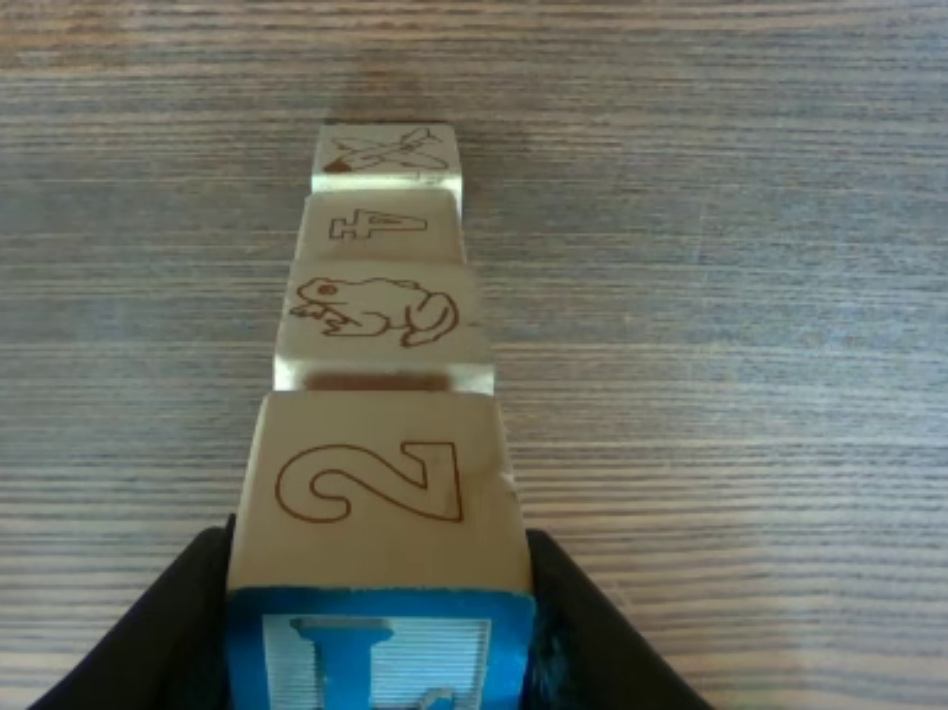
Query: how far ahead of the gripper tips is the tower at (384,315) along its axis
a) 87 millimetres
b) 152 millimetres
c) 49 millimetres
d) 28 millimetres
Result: d
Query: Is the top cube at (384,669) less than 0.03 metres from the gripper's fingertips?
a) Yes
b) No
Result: a
